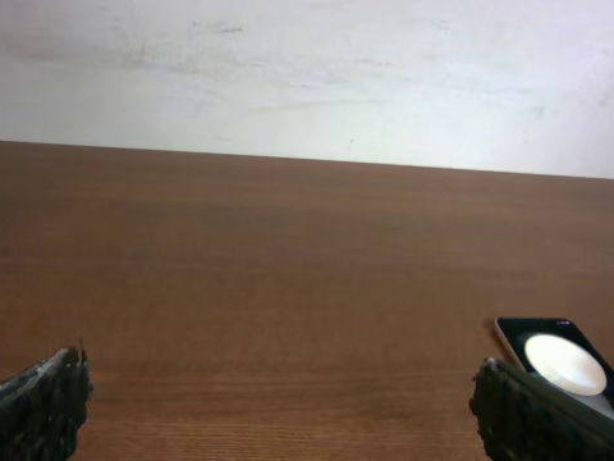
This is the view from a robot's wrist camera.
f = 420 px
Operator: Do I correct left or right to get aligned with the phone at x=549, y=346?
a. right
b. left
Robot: a
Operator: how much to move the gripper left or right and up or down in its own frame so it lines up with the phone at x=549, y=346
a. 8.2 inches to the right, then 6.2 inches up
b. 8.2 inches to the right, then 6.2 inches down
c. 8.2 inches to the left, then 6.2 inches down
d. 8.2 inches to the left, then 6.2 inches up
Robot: b
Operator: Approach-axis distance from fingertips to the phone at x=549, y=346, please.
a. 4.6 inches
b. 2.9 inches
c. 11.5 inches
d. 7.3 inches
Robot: d
